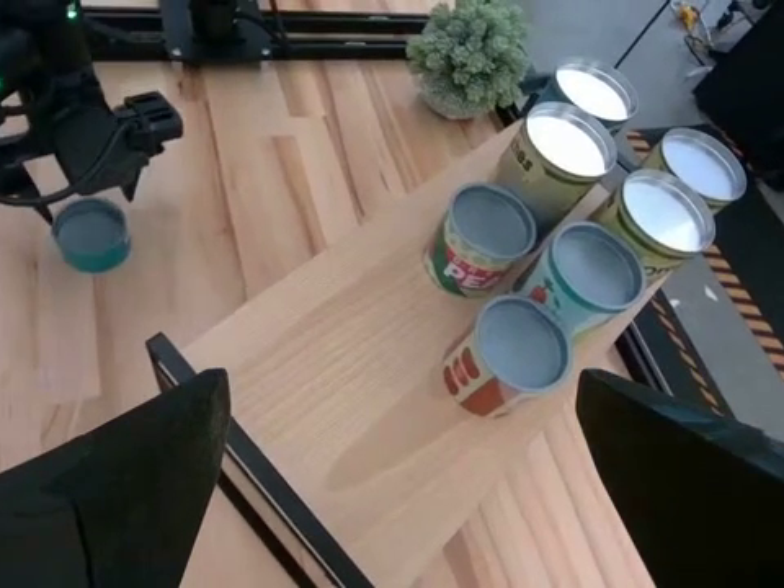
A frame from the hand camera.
Prompt: Quick check: if the gripper pushes 53 centimeters straight ahead, do the fingertips stop short of the tomato-labelled can near (484, 239)?
Response: no

Prompt: Is the teal can near (585, 276) more than 59 centimeters from the gripper's fingertips in a straight line?
Response: no

Prompt: Does a move to the right take the gripper toward the tomato-labelled can near (484, 239)?
Response: yes

